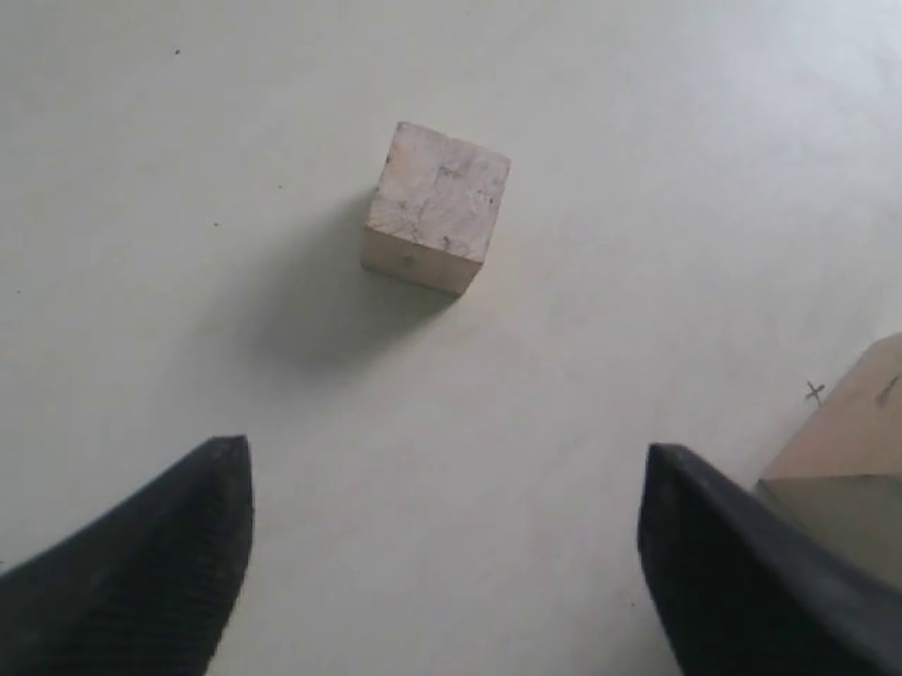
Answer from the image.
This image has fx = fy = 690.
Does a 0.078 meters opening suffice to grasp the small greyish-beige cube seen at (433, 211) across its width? yes
